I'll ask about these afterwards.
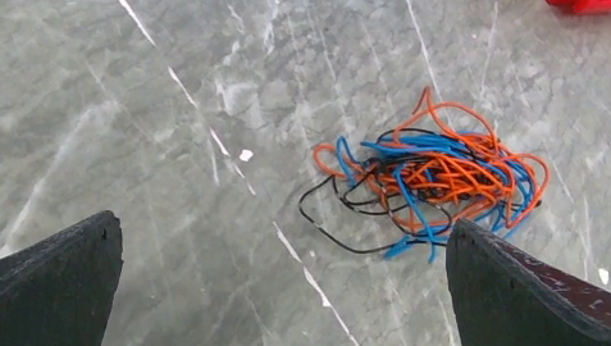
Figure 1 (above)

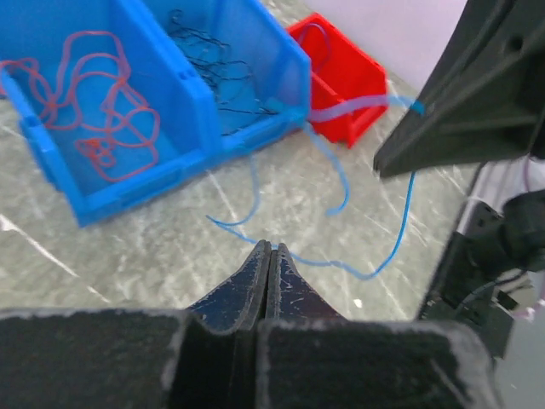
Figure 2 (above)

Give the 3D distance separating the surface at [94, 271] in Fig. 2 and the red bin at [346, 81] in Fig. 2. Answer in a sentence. The direct distance between the surface at [94, 271] in Fig. 2 and the red bin at [346, 81] in Fig. 2 works out to 43.7cm.
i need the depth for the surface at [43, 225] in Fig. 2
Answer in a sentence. Along the camera's viewing axis, the surface at [43, 225] in Fig. 2 is 38.0cm out.
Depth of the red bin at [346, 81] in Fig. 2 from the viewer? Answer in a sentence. Seen from the camera, the red bin at [346, 81] in Fig. 2 lies at a depth of 57.0cm.
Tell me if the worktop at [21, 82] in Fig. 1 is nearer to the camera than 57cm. Yep
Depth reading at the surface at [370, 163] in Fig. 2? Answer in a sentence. In camera coordinates, the surface at [370, 163] in Fig. 2 has a depth of 55.3cm.
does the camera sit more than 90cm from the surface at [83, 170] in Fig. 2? Nope
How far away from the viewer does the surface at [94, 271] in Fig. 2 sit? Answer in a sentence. The depth at the surface at [94, 271] in Fig. 2 is 37.5cm.
